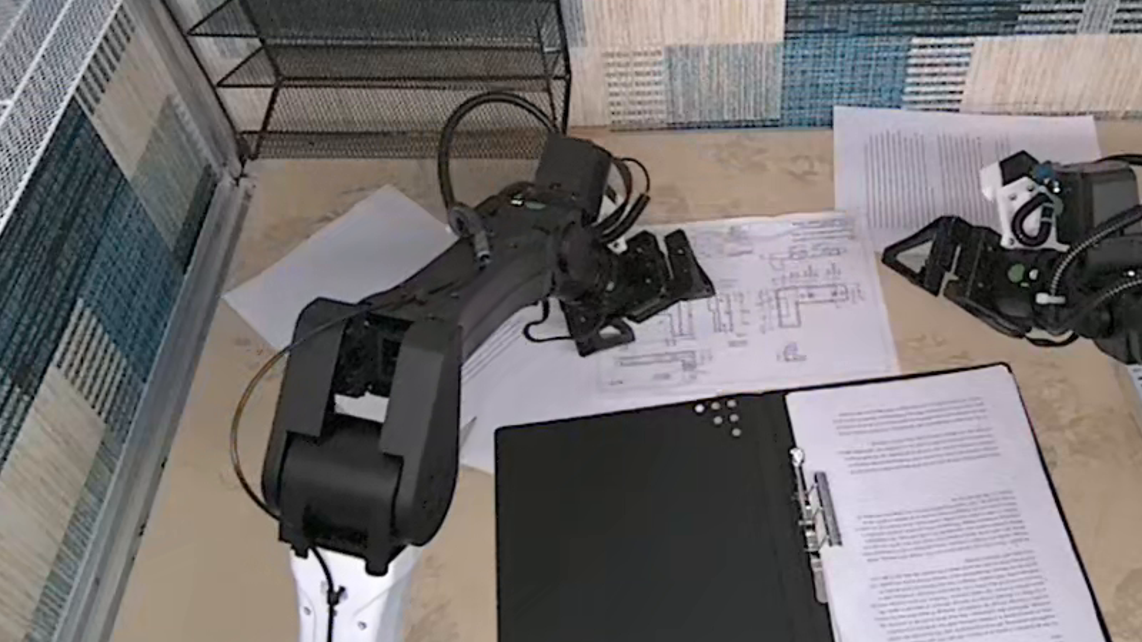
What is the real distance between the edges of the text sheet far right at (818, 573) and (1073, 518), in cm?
22.8
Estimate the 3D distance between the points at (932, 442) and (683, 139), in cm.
46.8
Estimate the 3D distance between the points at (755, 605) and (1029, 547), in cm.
24.0
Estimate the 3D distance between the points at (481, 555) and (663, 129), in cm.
54.5
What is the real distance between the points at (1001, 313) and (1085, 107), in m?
0.45
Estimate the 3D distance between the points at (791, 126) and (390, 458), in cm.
76.9
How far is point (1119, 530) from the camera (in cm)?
93.3
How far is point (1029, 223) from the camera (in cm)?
92.0
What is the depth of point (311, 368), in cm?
60.0
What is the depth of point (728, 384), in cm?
103.6
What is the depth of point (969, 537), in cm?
92.0
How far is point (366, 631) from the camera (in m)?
0.61
